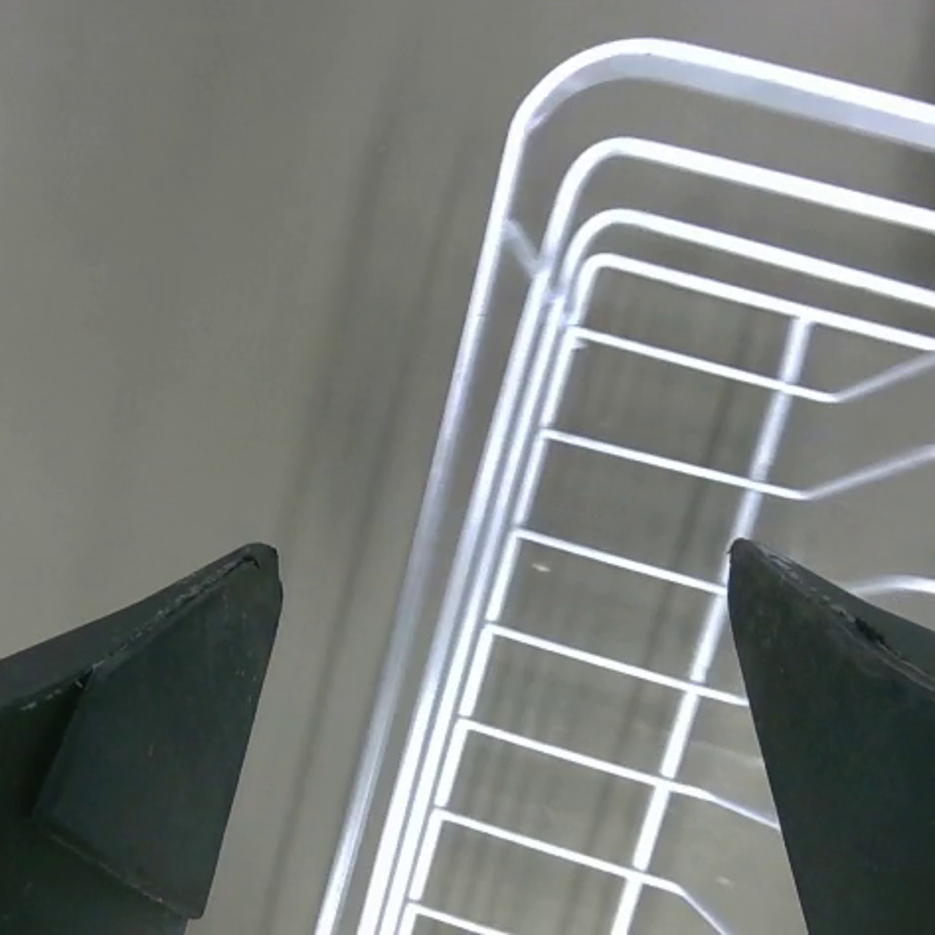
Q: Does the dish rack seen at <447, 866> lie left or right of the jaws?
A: My answer: left.
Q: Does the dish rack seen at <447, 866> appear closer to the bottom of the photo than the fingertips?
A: Yes.
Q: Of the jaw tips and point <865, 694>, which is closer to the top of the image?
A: The jaw tips are closer to the top edge than point <865, 694>.
